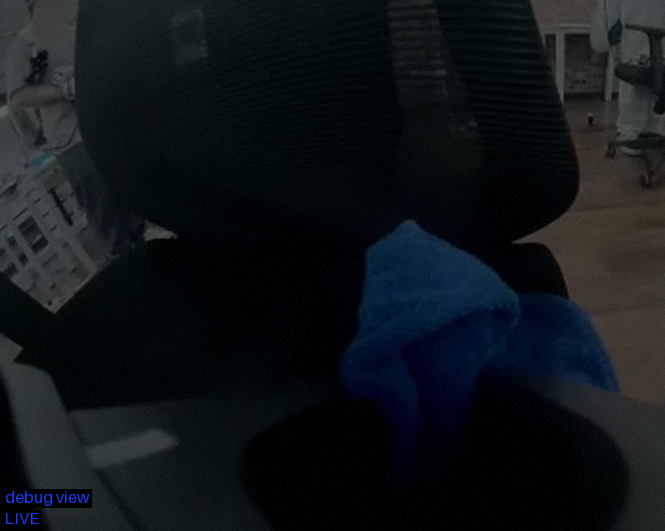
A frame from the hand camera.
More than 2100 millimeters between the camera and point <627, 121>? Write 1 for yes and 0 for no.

0

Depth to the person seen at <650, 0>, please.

about 397 millimeters

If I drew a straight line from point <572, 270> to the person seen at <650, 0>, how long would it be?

about 1349 millimeters

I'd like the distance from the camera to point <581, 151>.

about 1056 millimeters

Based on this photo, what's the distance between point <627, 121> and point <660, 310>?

about 1206 millimeters

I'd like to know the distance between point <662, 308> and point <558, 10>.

about 2373 millimeters

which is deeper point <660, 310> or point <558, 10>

point <558, 10>

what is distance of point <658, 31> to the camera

about 377 millimeters

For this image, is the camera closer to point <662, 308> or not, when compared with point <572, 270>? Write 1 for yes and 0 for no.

1

